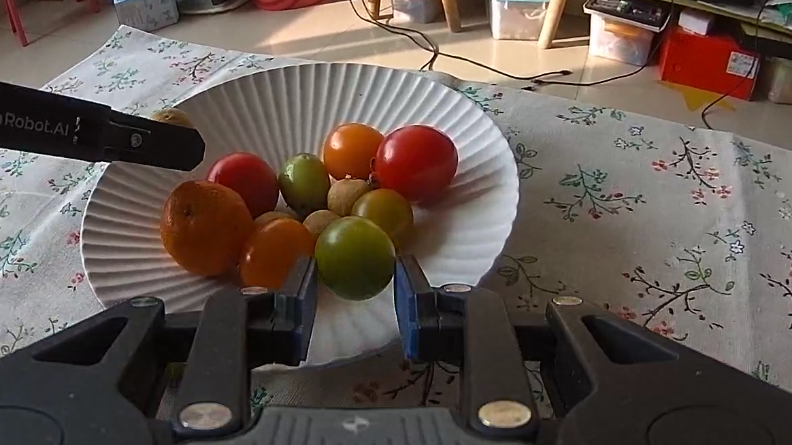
Prompt: Not the length, the width: how wide is the red tomato at (x=416, y=162) (centimetres)?
Response: About 3.5 cm.

Prompt: what depth is the white ribbed bowl at (x=276, y=116) at
Give it in centimetres.
Response: Roughly 29.7 cm from the viewpoint.

Prompt: Which is further off, the green fruit at (x=356, y=254) or the red tomato at (x=416, y=162)?
Response: It's the red tomato.

